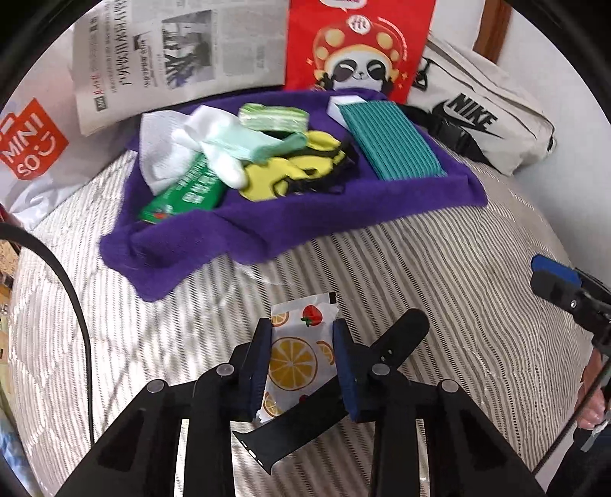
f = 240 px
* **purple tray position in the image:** (267, 229)
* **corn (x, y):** corn not found
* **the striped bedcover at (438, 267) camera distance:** 0.179 m
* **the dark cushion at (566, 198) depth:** dark cushion not found
